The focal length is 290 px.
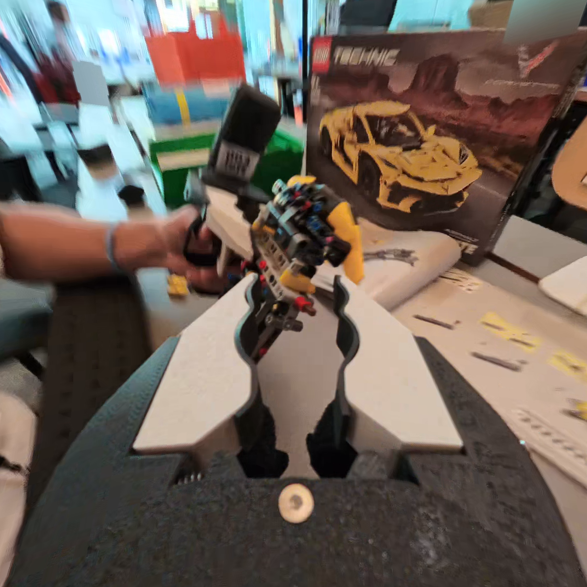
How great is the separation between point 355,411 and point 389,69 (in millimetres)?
503

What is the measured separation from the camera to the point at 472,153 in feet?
1.230

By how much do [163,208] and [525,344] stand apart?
66.3 centimetres

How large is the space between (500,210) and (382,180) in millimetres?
188

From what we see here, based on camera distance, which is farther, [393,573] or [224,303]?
[224,303]

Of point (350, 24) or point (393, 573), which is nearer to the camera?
point (393, 573)

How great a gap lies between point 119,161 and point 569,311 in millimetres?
1083

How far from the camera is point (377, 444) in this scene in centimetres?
6.4

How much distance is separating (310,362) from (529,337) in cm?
25.4

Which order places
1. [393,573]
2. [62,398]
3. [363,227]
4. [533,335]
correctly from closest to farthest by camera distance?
[393,573] → [62,398] → [533,335] → [363,227]

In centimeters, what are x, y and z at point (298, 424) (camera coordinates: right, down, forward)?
(0.5, 12.3, 25.8)

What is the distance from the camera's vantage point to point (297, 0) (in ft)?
14.998

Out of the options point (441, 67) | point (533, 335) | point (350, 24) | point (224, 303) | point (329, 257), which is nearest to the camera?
point (224, 303)

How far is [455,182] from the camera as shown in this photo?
40.4cm

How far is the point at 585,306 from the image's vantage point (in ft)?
1.150

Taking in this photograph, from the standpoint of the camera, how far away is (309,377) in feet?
0.969

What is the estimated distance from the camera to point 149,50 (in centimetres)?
137.8

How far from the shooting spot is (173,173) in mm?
513

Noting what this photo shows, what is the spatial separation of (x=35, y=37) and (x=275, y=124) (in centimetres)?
407.1

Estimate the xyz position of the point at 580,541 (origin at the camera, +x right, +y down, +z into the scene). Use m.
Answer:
(0.198, 0.172, 0.182)

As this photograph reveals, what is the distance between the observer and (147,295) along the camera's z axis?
1.343 feet

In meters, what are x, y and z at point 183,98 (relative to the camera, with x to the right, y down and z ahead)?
(-0.404, -0.714, 1.107)

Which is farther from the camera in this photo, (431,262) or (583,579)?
(431,262)
